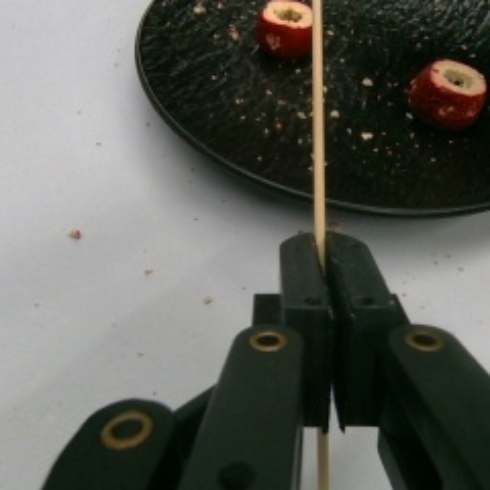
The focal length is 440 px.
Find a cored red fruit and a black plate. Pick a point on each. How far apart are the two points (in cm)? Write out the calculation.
Cored red fruit: at (446, 90), depth ≈ 18.0 cm
Black plate: at (229, 96), depth ≈ 19.4 cm
Difference in the image plane ≈ 9.0 cm
Depth difference = 19.4 - 18.0 = 1.4 cm
Distance = √(difference in the image plane² + depth difference²) = √(9.0² + 1.4²) = 9.1 cm
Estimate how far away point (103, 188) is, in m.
0.177
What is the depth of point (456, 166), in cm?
17.8
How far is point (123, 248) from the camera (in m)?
0.162
